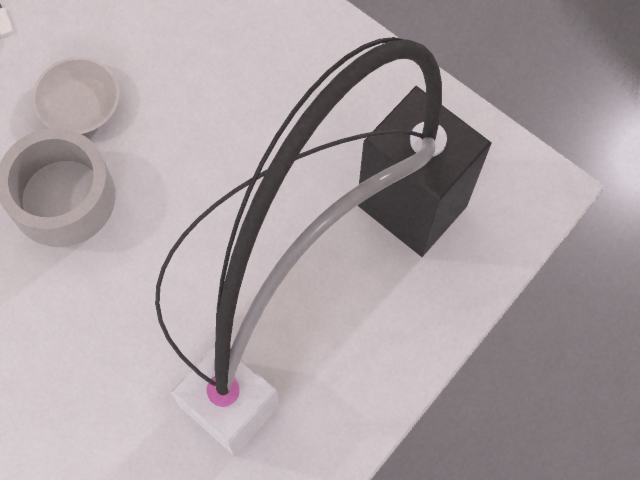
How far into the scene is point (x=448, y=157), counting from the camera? ~81.1 cm
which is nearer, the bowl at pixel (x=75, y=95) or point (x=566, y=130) the bowl at pixel (x=75, y=95)
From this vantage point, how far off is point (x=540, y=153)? ~97.0 cm
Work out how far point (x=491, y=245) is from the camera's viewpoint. ~93.8 cm
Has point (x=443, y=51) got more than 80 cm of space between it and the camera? yes
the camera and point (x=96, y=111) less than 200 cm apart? yes
